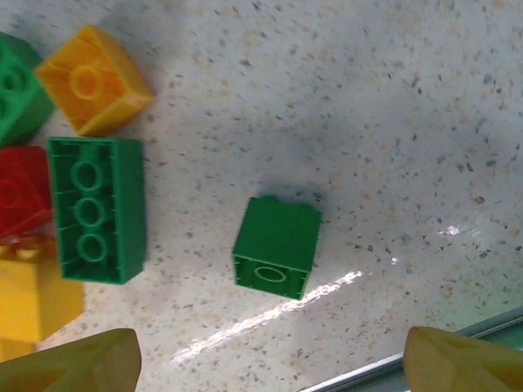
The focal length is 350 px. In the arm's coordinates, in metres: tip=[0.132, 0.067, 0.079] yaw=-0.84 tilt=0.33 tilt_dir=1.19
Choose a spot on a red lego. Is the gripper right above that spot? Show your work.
Red lego: at (14, 182)
Where the gripper would land: (291, 278)
Error right in the image ≈ -0.123 m
Error up in the image ≈ 0.042 m
Image right, in the arm's axes = (cos(yaw), sin(yaw)) = (cos(-0.84), sin(-0.84)) = (0.667, -0.745)
Image up, in the arm's axes = (-sin(yaw), cos(yaw)) = (0.745, 0.667)
Move = error right · image right + error up · image up = -0.123 · (0.667, -0.745) + 0.042 · (0.745, 0.667) = (-0.051, 0.120) m
Target = tip + move = (0.132, 0.067) + (-0.051, 0.120) = (0.081, 0.187) m
Distance to move = √((-0.051)² + 0.120²) = 0.130 m
Lined up (within 0.02 m)? 0.130 ≥ 0.02, so no
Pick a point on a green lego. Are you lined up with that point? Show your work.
Green lego: at (276, 242)
Where the gripper would land: (291, 278)
Error right in the image ≈ -0.006 m
Error up in the image ≈ 0.017 m
Image right, in the arm's axes = (cos(yaw), sin(yaw)) = (cos(-0.84), sin(-0.84)) = (0.667, -0.745)
Image up, in the arm's axes = (-sin(yaw), cos(yaw)) = (0.745, 0.667)
Move = error right · image right + error up · image up = -0.006 · (0.667, -0.745) + 0.017 · (0.745, 0.667) = (0.009, 0.016) m
Target = tip + move = (0.132, 0.067) + (0.009, 0.016) = (0.141, 0.083) m
Distance to move = √(0.009² + 0.016²) = 0.018 m
Lined up (within 0.02 m)? 0.018 < 0.02, so yes
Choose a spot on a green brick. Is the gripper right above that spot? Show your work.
Green brick: at (17, 106)
Where the gripper would land: (291, 278)
Error right in the image ≈ -0.120 m
Error up in the image ≈ 0.074 m
Image right, in the arm's axes = (cos(yaw), sin(yaw)) = (cos(-0.84), sin(-0.84)) = (0.667, -0.745)
Image up, in the arm's axes = (-sin(yaw), cos(yaw)) = (0.745, 0.667)
Move = error right · image right + error up · image up = -0.120 · (0.667, -0.745) + 0.074 · (0.745, 0.667) = (-0.025, 0.139) m
Target = tip + move = (0.132, 0.067) + (-0.025, 0.139) = (0.107, 0.206) m
Distance to move = √((-0.025)² + 0.139²) = 0.141 m
Lined up (within 0.02 m)? 0.141 ≥ 0.02, so no
